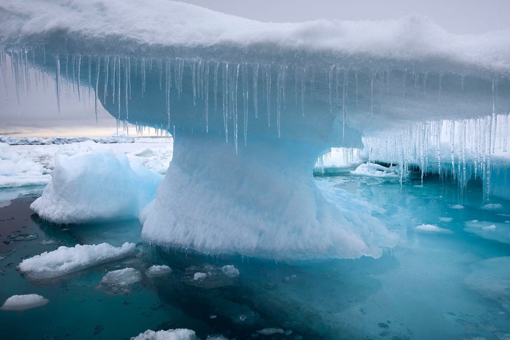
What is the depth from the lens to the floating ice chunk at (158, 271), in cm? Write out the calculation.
Edge pixels: (145, 273), (171, 269)
Physical size across the view ~ 32.7 cm
Apparent size = sqrt((171 - 145)**2 + (273 - 269)**2) = 26 px
Focal length ~ 300 px
Depth = focal length * physical size / apparent size = 300 * 32.7 / 26 = 377.3 cm
